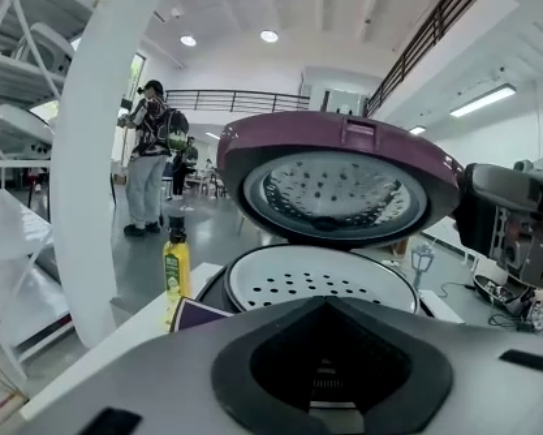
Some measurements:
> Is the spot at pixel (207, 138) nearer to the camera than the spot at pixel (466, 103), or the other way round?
The spot at pixel (466, 103).
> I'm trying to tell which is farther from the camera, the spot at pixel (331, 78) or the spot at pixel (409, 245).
The spot at pixel (331, 78).
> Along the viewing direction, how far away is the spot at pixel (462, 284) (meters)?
Approx. 1.45 m.
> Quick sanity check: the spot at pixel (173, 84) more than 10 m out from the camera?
No.
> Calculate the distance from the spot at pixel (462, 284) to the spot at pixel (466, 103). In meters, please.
Approx. 2.42 m.
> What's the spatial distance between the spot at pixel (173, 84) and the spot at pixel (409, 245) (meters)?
Approx. 9.39 m.
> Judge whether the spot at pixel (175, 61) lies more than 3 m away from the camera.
Yes.
